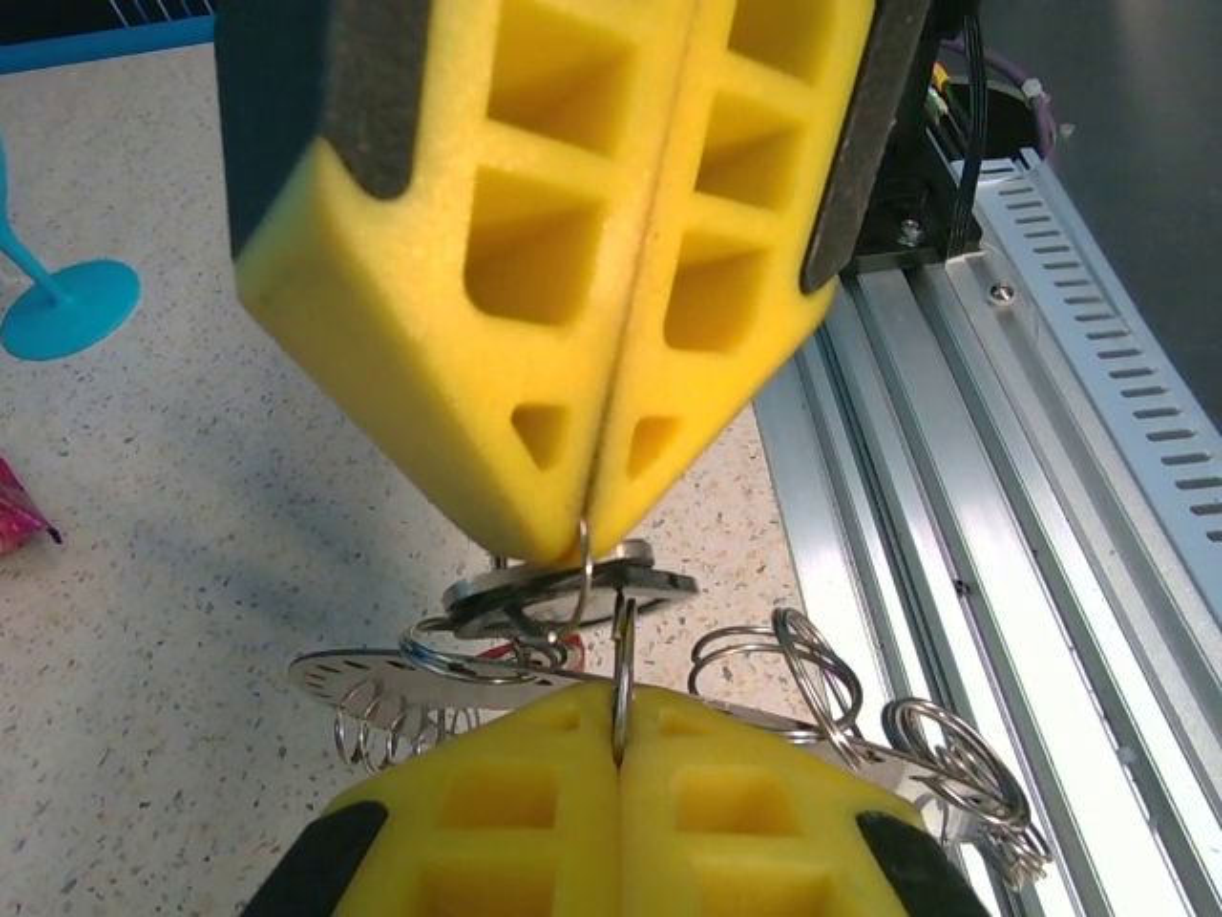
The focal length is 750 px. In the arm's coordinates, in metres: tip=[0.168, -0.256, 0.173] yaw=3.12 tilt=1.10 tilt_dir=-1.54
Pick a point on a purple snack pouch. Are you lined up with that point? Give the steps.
Purple snack pouch: pixel (23, 520)
Going straight down, the gripper lands at: (683, 880)
Offset right in the image ≈ -0.254 m
Offset up in the image ≈ 0.122 m
Image right, in the arm's axes = (cos(yaw), sin(yaw)) = (cos(3.12), sin(3.12)) = (-1.000, 0.022)
Image up, in the arm's axes = (-sin(yaw), cos(yaw)) = (-0.022, -1.000)
Move = offset right × image right + offset up × image up = -0.254 × (-1.000, 0.022) + 0.122 × (-0.022, -1.000) = (0.251, -0.128) m
Target = tip + move = (0.168, -0.256) + (0.251, -0.128) = (0.419, -0.384) m
Distance to move = √(0.251² + (-0.128)²) = 0.282 m
Lined up (within 0.02 m)? 0.282 ≥ 0.02, so no
